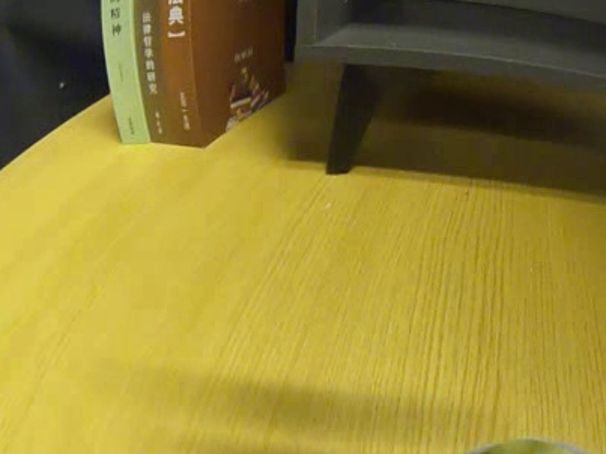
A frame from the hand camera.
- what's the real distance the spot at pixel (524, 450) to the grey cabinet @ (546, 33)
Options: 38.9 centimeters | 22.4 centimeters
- 38.9 centimeters
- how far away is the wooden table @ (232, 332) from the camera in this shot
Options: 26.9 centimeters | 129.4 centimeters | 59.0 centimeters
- 26.9 centimeters
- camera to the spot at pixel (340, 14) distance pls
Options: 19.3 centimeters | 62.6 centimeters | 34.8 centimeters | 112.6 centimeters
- 34.8 centimeters
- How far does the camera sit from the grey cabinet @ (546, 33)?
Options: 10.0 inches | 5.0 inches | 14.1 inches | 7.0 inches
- 14.1 inches
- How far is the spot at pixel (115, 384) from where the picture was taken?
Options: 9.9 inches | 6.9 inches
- 9.9 inches
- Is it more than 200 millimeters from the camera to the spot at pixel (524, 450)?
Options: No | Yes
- No
